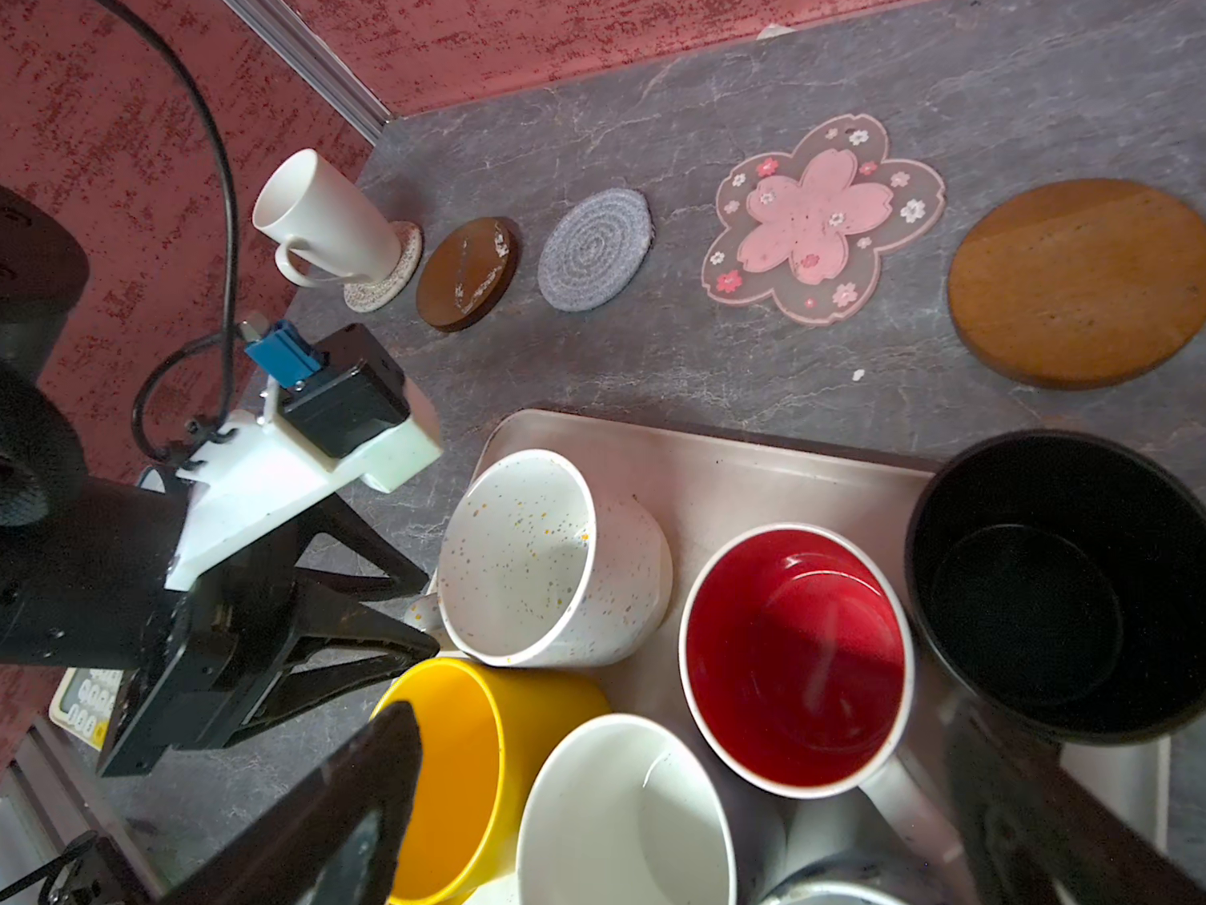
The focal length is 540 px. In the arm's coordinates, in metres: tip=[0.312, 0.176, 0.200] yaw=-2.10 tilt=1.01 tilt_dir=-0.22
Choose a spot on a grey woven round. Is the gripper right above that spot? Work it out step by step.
Grey woven round: pixel (600, 239)
Going straight down, the gripper lands at: (845, 736)
Gap right in the image ≈ -0.149 m
Gap up in the image ≈ 0.328 m
Image right, in the arm's axes = (cos(yaw), sin(yaw)) = (cos(-2.10), sin(-2.10)) = (-0.505, -0.863)
Image up, in the arm's axes = (-sin(yaw), cos(yaw)) = (0.863, -0.505)
Move = gap right * image right + gap up * image up = -0.149 * (-0.505, -0.863) + 0.328 * (0.863, -0.505) = (0.358, -0.037) m
Goal = tip + move = (0.312, 0.176) + (0.358, -0.037) = (0.670, 0.139) m
Length of the move = sqrt(0.358^2 + (-0.037)^2) = 0.360 m
Lined up (within 0.02 m)? 0.360 >= 0.02, so no
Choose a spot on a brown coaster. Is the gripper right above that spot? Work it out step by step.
Brown coaster: pixel (1087, 272)
Going straight down, the gripper lands at: (845, 736)
Gap right in the image ≈ 0.140 m
Gap up in the image ≈ 0.189 m
Image right, in the arm's axes = (cos(yaw), sin(yaw)) = (cos(-2.10), sin(-2.10)) = (-0.505, -0.863)
Image up, in the arm's axes = (-sin(yaw), cos(yaw)) = (0.863, -0.505)
Move = gap right * image right + gap up * image up = 0.140 * (-0.505, -0.863) + 0.189 * (0.863, -0.505) = (0.092, -0.216) m
Goal = tip + move = (0.312, 0.176) + (0.092, -0.216) = (0.404, -0.040) m
Length of the move = sqrt(0.092^2 + (-0.216)^2) = 0.235 m
Lined up (within 0.02 m)? 0.235 >= 0.02, so no
